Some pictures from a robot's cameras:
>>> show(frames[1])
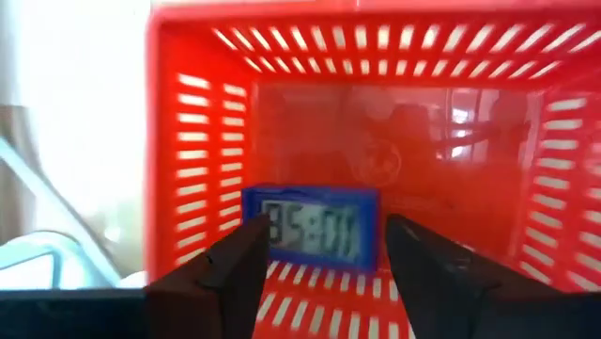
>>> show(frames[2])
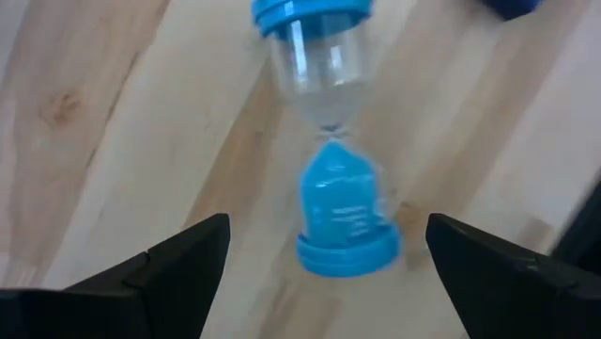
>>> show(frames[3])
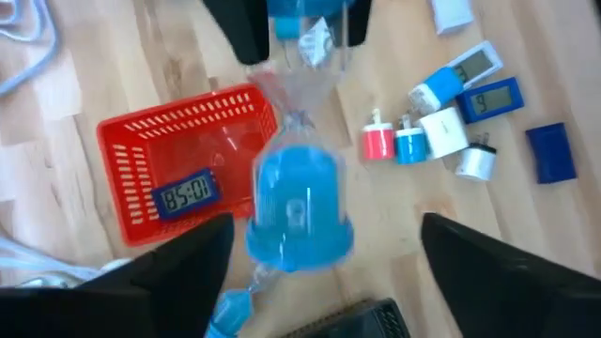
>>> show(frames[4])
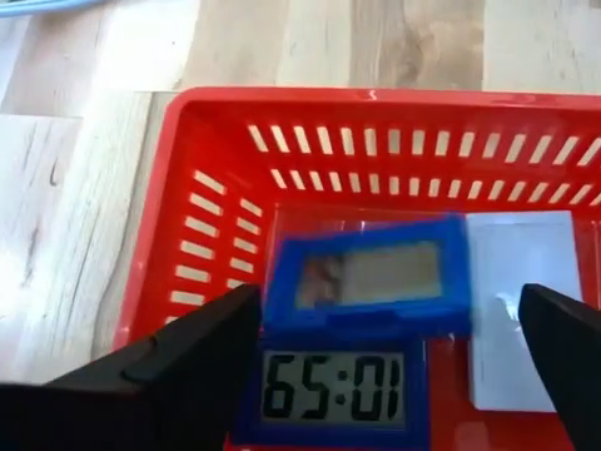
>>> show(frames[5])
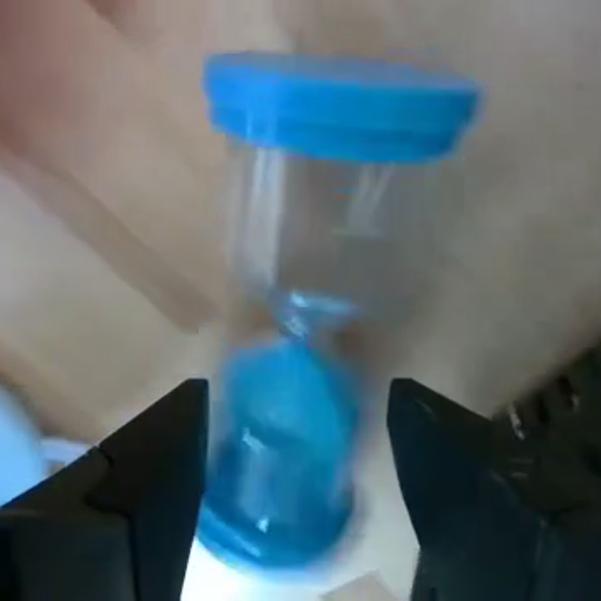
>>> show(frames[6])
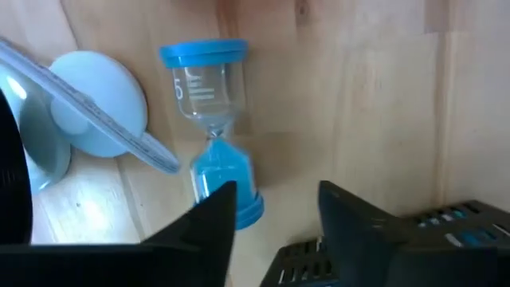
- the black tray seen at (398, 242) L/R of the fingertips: Right
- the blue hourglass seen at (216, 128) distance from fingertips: 4.5 centimetres
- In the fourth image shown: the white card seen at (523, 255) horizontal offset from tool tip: Right by 4.3 centimetres
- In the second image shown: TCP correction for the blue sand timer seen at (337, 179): Right by 0.1 centimetres / up by 1.8 centimetres
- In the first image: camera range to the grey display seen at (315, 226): 13.7 centimetres
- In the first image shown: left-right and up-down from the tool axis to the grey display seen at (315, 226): Left by 0.5 centimetres / down by 1.4 centimetres
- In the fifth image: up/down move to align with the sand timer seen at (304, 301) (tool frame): Up by 1.4 centimetres
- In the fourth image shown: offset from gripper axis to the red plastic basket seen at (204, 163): Left by 5.5 centimetres / up by 3.3 centimetres
